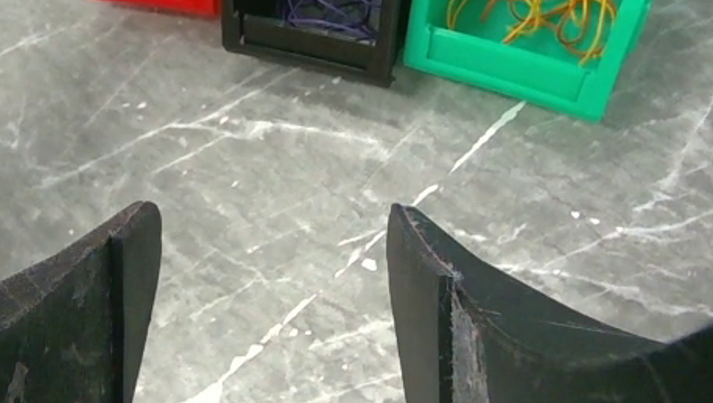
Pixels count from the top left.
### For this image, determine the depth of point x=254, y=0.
About 44.6 cm

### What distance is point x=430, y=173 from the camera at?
About 42.4 cm

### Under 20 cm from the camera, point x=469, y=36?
No

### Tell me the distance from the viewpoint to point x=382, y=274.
About 41.0 cm

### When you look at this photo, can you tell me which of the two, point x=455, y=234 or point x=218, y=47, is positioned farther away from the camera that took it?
Point x=218, y=47

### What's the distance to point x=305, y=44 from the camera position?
About 42.6 cm

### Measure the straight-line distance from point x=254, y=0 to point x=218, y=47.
About 5.4 cm

